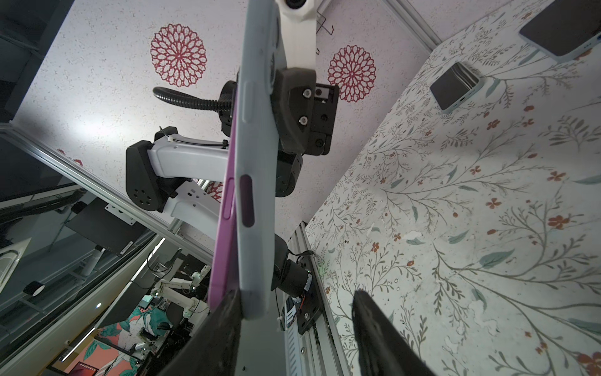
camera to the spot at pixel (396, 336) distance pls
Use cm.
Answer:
6.6 cm.
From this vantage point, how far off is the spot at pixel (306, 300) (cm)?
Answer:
44.0 cm.
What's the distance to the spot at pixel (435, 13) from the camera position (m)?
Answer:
0.641 m.
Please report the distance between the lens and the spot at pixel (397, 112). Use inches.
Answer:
25.1 in.
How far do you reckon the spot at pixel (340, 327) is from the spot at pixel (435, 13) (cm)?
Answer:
84.3 cm.
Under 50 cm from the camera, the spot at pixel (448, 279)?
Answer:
Yes.
